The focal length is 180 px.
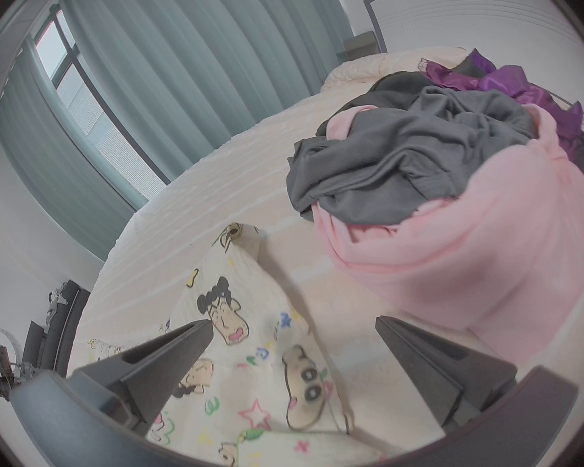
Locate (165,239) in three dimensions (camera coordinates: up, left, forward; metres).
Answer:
(-0.014, 0.308, 0.370)

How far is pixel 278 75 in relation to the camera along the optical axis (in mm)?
944

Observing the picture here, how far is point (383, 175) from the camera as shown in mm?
116

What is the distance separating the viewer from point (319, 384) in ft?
0.280

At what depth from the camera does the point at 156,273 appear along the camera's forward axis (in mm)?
286

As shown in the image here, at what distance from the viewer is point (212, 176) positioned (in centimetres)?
51.3

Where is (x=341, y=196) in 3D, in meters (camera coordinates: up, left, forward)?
(0.029, -0.039, 0.133)

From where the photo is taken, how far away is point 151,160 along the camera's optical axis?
1.143 metres

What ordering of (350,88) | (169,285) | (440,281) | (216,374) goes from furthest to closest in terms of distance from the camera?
1. (350,88)
2. (169,285)
3. (216,374)
4. (440,281)

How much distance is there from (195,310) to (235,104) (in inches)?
51.98

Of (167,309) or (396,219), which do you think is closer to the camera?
(396,219)

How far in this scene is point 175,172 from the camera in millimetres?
1214

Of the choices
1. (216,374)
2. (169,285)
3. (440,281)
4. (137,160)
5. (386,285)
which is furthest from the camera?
(137,160)

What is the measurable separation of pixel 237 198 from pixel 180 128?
120.6 cm

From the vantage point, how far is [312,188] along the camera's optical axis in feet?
0.510

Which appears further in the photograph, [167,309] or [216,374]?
[167,309]

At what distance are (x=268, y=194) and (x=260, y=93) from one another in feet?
3.802

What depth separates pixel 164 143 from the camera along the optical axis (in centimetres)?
104.9

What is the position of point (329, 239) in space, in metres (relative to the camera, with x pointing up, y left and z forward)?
(-0.004, -0.030, 0.139)

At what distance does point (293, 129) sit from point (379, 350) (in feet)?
1.709

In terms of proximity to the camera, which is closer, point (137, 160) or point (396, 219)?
point (396, 219)

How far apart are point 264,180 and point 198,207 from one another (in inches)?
7.66

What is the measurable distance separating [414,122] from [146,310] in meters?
0.416
